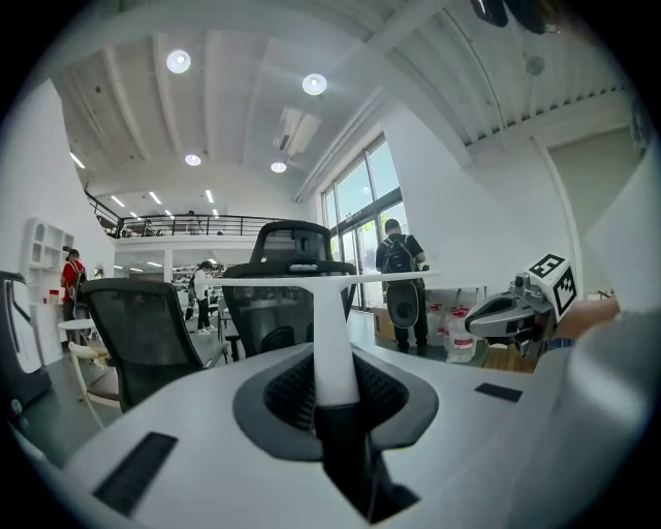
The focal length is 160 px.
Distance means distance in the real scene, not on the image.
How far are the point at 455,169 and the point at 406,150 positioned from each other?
1124mm

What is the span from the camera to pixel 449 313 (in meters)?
1.39

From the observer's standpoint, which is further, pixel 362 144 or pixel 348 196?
pixel 348 196

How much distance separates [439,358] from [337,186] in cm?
531.1

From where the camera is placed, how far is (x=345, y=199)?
15.298 feet

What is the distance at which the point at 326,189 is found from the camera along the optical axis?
17.715ft

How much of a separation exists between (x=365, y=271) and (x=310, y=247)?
379.6cm

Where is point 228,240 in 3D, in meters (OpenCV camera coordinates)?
(-3.526, -0.932, 4.924)

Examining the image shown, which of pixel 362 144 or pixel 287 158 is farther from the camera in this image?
pixel 287 158

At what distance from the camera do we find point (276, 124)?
11.878 feet

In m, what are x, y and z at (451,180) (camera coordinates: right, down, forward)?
(1.850, -1.303, 1.820)

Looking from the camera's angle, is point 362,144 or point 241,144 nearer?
point 362,144

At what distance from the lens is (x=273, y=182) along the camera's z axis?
566.1 centimetres

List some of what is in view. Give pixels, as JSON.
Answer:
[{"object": "handle", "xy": [334, 346]}]

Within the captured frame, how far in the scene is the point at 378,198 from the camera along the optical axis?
11.387 ft

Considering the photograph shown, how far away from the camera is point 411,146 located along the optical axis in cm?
229.5

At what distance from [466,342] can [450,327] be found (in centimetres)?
22.4

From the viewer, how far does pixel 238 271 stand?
0.45 m
